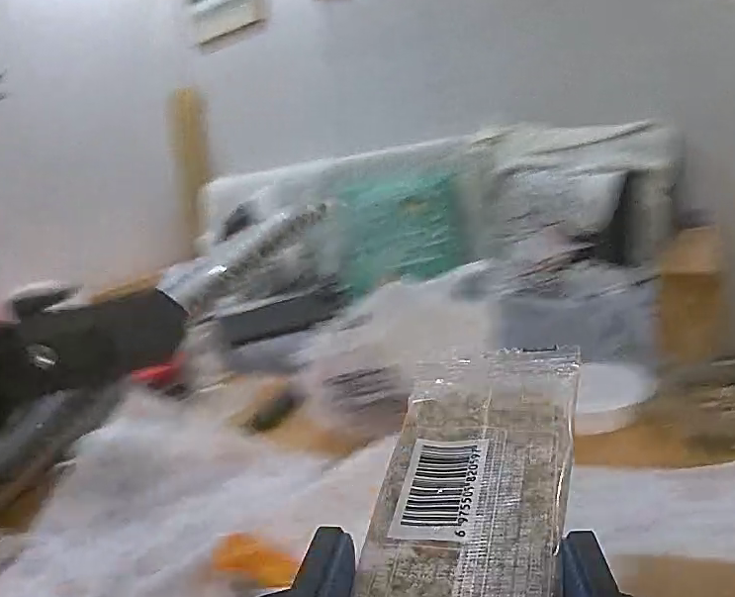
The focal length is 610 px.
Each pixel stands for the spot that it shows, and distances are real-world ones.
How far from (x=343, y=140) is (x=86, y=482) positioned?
1.800 metres

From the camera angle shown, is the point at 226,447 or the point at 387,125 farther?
the point at 387,125

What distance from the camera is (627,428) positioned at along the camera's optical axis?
60.3 centimetres

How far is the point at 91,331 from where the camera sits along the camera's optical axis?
138 millimetres

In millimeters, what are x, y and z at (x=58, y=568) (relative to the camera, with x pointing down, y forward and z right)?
(246, 497, -310)

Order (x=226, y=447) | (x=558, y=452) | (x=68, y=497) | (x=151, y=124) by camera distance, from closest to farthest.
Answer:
(x=558, y=452)
(x=68, y=497)
(x=226, y=447)
(x=151, y=124)

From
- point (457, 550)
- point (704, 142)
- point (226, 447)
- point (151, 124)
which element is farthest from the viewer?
point (151, 124)

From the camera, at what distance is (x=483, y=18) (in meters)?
1.838

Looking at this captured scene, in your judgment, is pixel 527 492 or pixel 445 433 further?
pixel 445 433

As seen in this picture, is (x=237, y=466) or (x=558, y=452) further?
(x=237, y=466)

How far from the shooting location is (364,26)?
6.770 feet

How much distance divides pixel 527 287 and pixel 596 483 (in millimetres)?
1212

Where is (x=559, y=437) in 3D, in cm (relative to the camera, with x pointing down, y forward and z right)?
(3.3, 13.8, 4.6)

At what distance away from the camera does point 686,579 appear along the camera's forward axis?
21.0cm

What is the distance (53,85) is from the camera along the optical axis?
1989mm

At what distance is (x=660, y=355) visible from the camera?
3.611ft

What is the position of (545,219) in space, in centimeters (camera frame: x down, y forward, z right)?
(-23.2, 166.8, 49.6)

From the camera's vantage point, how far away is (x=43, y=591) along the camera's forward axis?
46.1 cm

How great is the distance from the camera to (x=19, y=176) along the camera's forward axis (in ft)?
6.193

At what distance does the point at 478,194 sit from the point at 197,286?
1.745 m

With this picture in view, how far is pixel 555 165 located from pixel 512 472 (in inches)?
66.83

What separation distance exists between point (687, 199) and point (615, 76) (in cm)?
43.3

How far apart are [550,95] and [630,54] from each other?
0.288 meters
